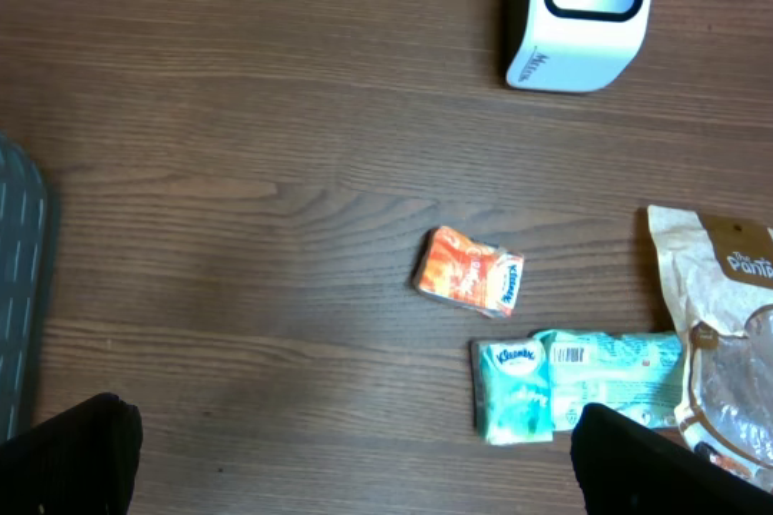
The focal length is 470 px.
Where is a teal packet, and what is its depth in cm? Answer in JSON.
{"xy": [508, 362], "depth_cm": 34.6}
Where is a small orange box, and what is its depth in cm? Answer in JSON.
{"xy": [470, 273], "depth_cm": 34.7}
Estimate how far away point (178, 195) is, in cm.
37.0
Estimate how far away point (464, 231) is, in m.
0.382
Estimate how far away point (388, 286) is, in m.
0.374
